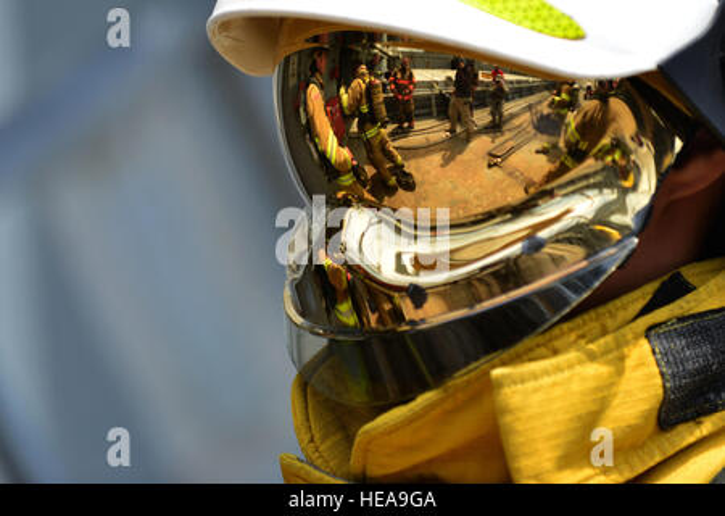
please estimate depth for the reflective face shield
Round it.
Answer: 0.47 meters.
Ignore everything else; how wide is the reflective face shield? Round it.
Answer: 0.20 meters.
